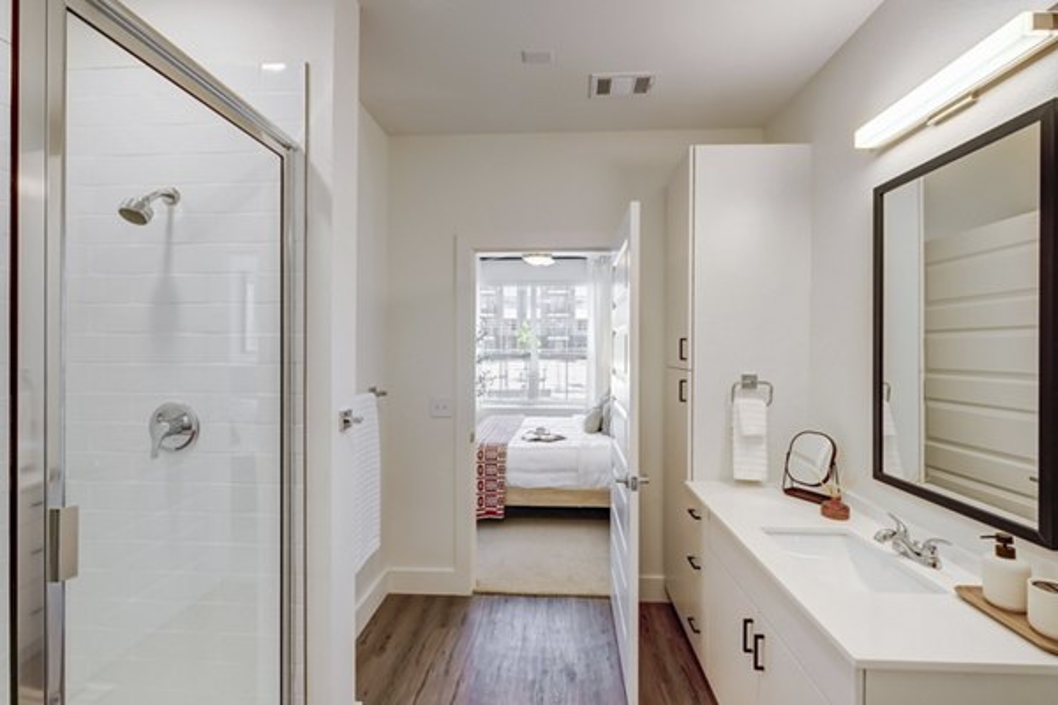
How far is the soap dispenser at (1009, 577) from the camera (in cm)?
121.8
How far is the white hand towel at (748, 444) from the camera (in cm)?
230.9
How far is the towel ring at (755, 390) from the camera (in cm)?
238.7
